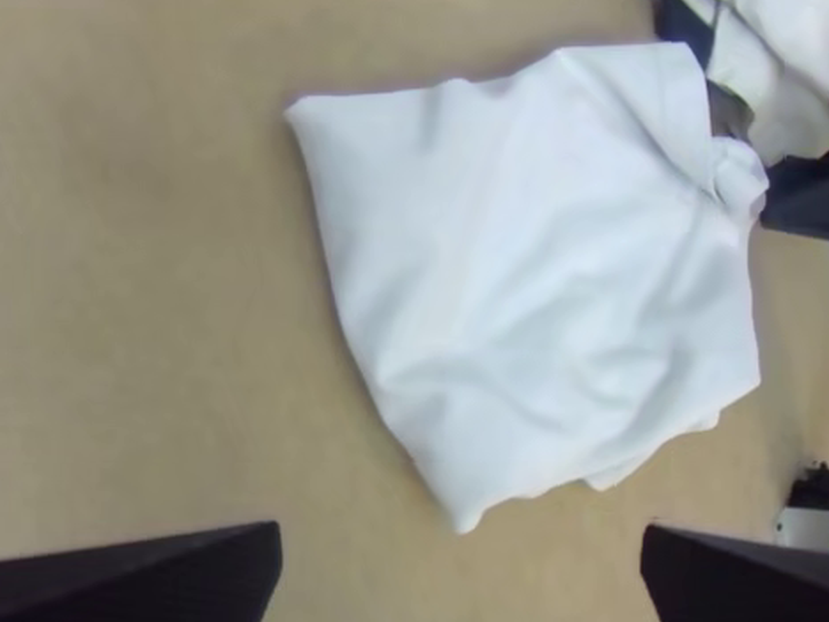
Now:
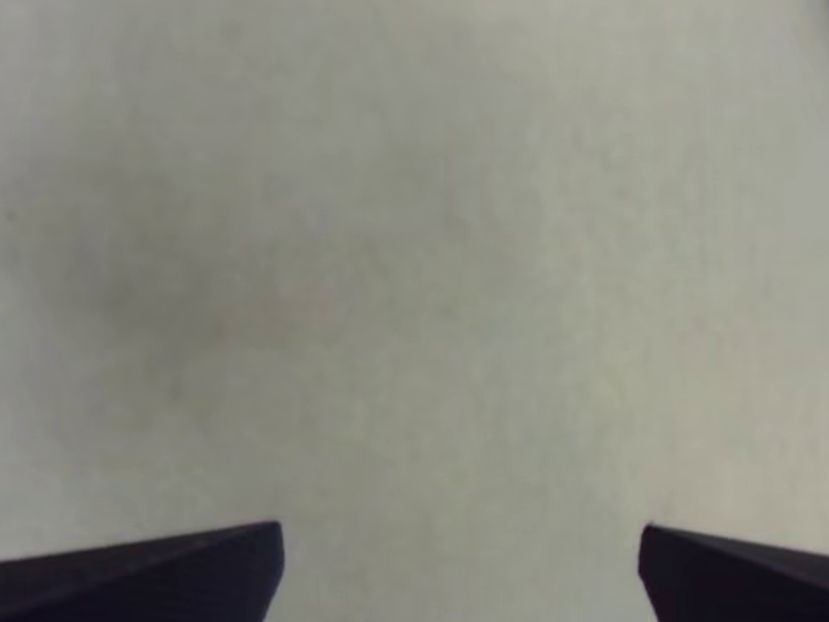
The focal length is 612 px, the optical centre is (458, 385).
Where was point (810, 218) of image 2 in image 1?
hidden
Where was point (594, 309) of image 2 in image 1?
[343, 468]
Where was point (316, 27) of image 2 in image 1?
[39, 292]
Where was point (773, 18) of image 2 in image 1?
hidden
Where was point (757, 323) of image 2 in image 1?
hidden
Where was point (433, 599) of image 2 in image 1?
out of view
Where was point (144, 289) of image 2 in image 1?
out of view
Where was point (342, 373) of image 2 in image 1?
hidden
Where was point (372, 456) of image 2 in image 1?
out of view
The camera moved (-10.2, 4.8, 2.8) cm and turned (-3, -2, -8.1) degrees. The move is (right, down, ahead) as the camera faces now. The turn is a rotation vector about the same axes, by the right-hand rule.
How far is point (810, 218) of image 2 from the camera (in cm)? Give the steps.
Match in image 1: hidden, so can't triangulate
Depth by eye ~ 35.2 cm
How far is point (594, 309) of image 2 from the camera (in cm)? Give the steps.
Match in image 1: (343, 468)
Lens distortion: small
With the camera's turn undone = (343, 468) rotated by (3, 2, 8.1) degrees = (357, 420)
Disparity in x = 357 - 594 = -237 px
Pixels from centre = 357 - 458 = -101 px
Depth = (focal length * move right - pixels from centre * move ahead) / disparity = (612 * (-10.2) - (-101) * 2.8) / (-237) = (-6242.4 - (-282.8)) / (-237) = -5959.6 / (-237) = 25.1 cm
